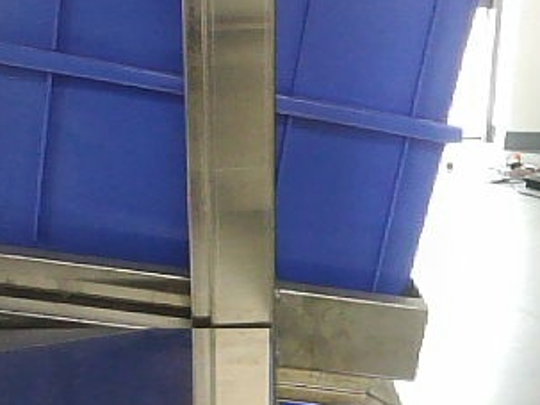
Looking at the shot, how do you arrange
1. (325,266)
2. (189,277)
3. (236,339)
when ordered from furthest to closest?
1. (325,266)
2. (189,277)
3. (236,339)

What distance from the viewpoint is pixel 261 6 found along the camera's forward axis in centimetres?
61.1

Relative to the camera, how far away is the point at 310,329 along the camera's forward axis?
0.729 meters

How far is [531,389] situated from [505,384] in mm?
78

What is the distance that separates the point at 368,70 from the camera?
72.3cm

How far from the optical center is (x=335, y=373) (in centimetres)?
74.1

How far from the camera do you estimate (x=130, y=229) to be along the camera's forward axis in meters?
0.742

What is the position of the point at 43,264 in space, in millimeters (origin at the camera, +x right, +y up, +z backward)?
(-177, -49, -697)

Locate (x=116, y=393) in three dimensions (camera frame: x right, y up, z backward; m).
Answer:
(-0.096, -0.121, -0.554)

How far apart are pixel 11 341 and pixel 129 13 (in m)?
0.264

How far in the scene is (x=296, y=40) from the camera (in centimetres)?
70.6

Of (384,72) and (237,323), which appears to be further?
(384,72)

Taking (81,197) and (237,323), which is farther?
(81,197)

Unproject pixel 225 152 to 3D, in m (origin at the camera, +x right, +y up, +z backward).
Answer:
(-0.032, 0.036, -0.634)

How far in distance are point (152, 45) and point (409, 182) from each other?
239 millimetres

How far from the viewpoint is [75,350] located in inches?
24.42

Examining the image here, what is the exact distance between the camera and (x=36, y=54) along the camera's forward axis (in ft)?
2.256

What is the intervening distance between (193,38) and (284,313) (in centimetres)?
23.9

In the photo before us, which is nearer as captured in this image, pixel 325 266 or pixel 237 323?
pixel 237 323

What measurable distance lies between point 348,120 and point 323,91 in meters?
0.031

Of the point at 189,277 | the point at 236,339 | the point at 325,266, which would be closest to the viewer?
the point at 236,339

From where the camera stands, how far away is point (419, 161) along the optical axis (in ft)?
2.435

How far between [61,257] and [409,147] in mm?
297
